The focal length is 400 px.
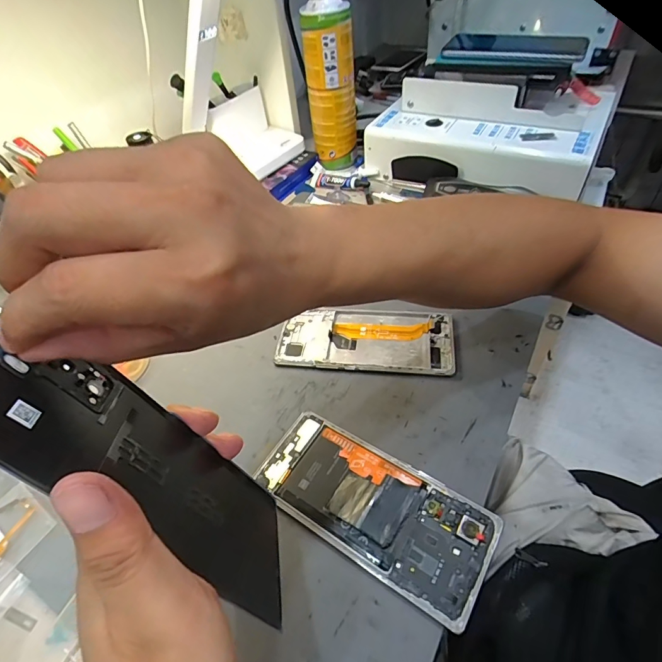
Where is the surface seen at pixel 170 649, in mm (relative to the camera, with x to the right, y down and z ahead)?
(-47, 94, 118)

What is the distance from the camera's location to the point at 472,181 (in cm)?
49.9

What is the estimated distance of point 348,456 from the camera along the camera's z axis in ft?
0.967

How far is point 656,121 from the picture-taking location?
125.2 centimetres

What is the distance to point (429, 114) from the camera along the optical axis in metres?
0.548

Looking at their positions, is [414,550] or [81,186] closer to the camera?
[81,186]

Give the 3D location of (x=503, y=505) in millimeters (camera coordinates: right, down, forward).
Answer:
(230, 234, 537)

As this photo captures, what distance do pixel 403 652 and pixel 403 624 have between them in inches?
0.49

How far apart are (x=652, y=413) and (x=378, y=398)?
1237mm

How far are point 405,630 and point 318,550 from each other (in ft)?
0.216

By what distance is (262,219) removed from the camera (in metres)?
0.150

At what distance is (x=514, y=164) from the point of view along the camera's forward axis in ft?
1.547

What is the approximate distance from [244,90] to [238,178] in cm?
54.3

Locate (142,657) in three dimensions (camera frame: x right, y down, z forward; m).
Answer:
(-0.054, 0.094, 0.116)

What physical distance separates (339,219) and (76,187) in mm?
111

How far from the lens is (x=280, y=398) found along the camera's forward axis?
1.126ft

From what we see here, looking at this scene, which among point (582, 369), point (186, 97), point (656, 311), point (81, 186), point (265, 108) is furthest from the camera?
point (582, 369)

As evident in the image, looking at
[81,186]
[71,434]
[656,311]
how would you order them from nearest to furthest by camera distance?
[81,186], [71,434], [656,311]

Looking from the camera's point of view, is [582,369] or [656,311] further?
[582,369]

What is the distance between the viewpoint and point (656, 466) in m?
1.081

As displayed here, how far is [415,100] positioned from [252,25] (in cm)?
25.1

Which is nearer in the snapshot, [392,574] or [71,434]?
[71,434]

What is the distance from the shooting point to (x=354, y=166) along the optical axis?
2.020ft
